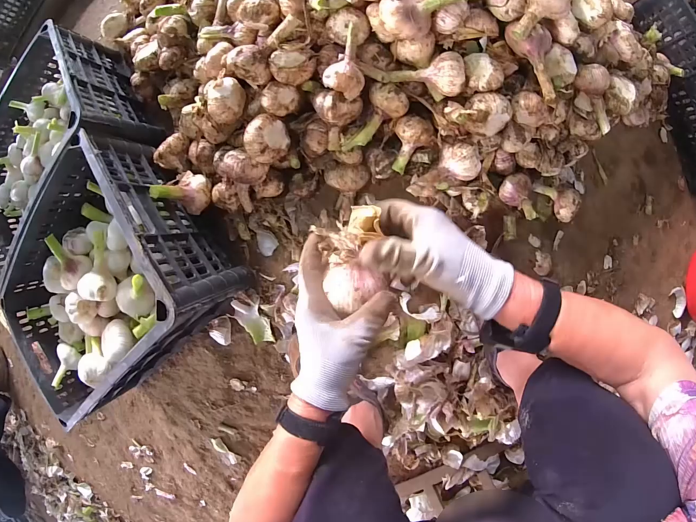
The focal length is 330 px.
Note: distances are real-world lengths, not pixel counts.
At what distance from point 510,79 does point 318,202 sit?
324 mm

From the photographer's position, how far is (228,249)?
49.9 centimetres

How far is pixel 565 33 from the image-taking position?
0.260 metres

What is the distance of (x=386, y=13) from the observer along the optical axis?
261 mm

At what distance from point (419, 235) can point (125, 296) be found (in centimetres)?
41.6

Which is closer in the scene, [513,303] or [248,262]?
[513,303]

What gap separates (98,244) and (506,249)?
0.621 m

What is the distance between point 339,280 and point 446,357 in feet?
0.982

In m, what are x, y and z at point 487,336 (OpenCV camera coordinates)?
(0.143, 0.078, 0.312)

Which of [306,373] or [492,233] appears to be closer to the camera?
[306,373]

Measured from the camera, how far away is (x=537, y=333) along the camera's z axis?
9.85 inches

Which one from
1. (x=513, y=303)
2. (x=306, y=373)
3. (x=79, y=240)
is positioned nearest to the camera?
(x=513, y=303)

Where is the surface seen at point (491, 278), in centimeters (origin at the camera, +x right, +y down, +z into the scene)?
(11.8, 1.5, 25.4)

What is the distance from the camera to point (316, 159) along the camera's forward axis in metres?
0.418

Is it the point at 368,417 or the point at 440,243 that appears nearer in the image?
the point at 440,243

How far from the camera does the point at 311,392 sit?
0.906 ft

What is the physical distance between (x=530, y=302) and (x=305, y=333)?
19.7 centimetres

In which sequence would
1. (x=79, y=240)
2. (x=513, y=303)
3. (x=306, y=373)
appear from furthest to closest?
(x=79, y=240) → (x=306, y=373) → (x=513, y=303)

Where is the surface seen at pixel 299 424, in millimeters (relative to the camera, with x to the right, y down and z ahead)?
(-44, 150, 276)

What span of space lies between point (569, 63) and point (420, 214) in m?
0.282

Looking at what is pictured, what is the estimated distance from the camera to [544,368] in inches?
11.43

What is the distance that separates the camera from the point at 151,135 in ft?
1.492

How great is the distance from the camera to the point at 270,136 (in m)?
0.364
